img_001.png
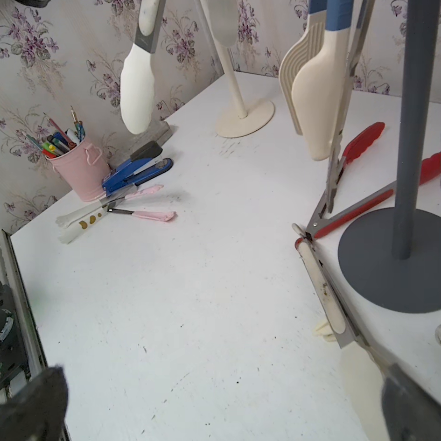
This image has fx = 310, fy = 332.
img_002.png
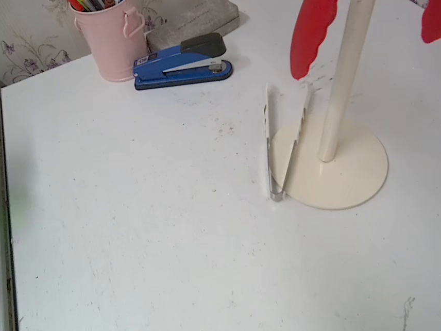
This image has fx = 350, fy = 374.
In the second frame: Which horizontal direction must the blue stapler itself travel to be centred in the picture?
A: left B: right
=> B
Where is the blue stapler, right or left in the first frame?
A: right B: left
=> B
